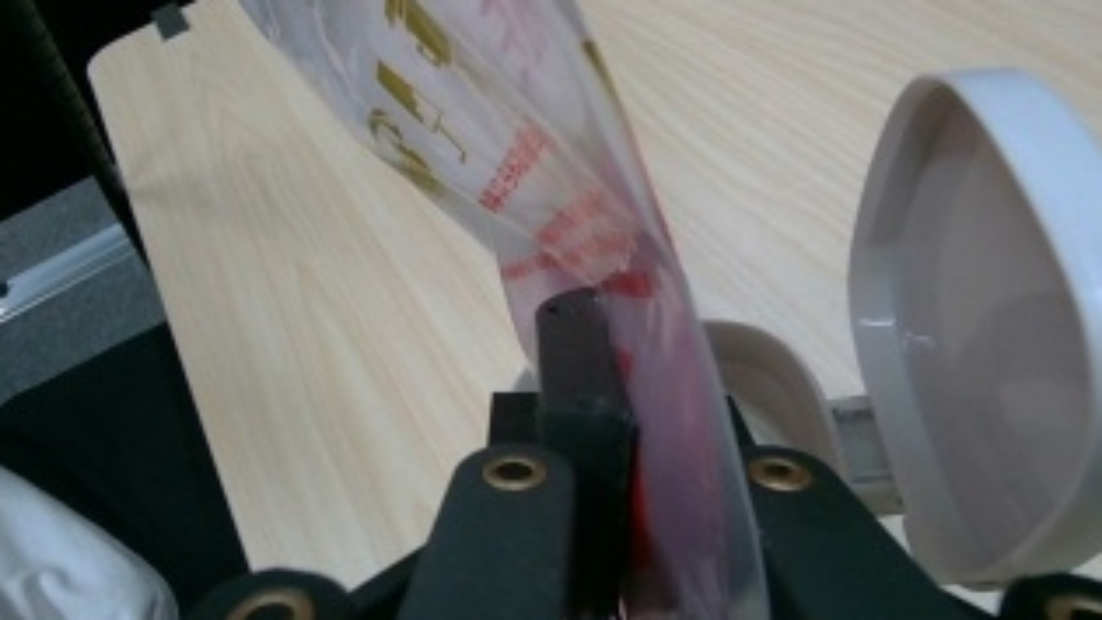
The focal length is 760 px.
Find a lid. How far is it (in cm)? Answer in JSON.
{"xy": [1026, 334], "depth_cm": 10.6}
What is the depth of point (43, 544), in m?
0.342
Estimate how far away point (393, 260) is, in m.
0.363
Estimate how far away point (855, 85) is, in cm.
36.9
